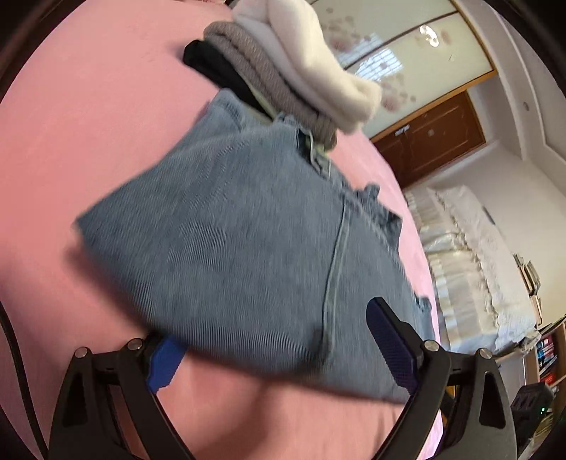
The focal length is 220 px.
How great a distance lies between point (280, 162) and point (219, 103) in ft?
0.290

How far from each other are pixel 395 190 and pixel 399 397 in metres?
1.068

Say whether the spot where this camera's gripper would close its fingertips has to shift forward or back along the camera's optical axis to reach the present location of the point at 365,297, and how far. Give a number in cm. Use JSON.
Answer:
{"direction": "forward", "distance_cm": 8.1}

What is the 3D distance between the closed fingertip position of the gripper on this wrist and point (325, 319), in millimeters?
43

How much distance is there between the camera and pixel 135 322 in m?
0.076

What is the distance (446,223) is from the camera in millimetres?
1359

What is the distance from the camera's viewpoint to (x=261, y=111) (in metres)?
0.256

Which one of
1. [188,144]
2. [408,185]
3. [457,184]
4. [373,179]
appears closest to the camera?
[188,144]

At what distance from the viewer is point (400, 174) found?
266.8 cm

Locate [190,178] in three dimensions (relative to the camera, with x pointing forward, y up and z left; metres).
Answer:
(0.118, 0.037, 0.054)

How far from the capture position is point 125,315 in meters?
0.073

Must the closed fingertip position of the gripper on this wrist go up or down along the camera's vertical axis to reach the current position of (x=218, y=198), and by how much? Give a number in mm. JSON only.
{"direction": "up", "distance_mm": 60}

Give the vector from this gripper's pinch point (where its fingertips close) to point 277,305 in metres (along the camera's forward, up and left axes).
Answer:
(-0.006, -0.004, 0.003)

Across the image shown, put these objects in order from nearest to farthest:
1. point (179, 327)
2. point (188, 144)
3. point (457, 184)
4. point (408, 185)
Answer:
point (179, 327)
point (188, 144)
point (457, 184)
point (408, 185)

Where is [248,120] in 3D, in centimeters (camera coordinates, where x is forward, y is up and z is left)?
(20.6, 12.8, 3.6)

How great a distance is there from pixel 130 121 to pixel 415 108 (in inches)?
90.08

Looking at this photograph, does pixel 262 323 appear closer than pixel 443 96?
Yes

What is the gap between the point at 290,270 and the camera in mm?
148

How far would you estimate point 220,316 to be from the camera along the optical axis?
0.317ft

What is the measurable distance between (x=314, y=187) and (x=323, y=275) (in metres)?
0.109

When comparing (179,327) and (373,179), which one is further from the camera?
(373,179)

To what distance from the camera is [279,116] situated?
255 millimetres

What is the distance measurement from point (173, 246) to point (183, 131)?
0.109 m

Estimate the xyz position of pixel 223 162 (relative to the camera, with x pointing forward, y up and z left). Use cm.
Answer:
(14.2, 5.4, 4.1)

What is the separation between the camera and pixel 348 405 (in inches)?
5.66

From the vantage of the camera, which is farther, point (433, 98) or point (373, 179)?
point (433, 98)

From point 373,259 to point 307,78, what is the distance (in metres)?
0.253
